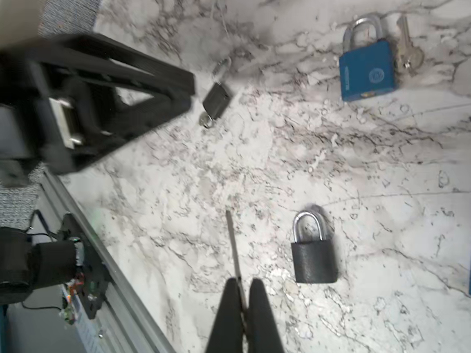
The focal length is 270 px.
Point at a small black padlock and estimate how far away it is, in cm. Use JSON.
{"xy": [312, 251], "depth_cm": 20.7}
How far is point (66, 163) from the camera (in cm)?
16.2
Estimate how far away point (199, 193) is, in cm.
31.3
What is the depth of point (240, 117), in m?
0.291
